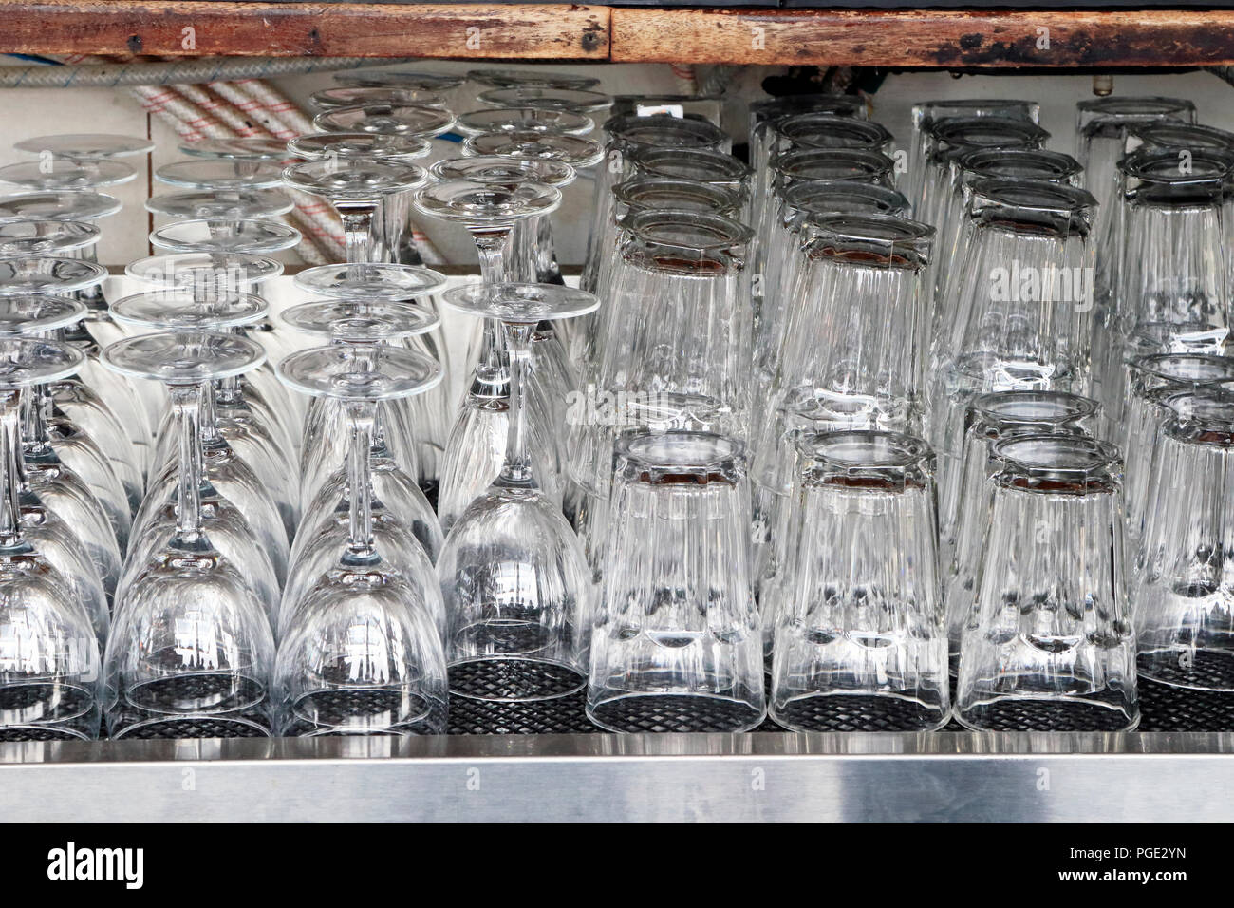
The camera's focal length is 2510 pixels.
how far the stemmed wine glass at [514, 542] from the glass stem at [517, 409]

Looks like 56 millimetres.

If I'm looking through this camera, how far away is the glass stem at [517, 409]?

That's 1036 millimetres.

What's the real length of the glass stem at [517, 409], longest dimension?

I'd guess 68 millimetres.

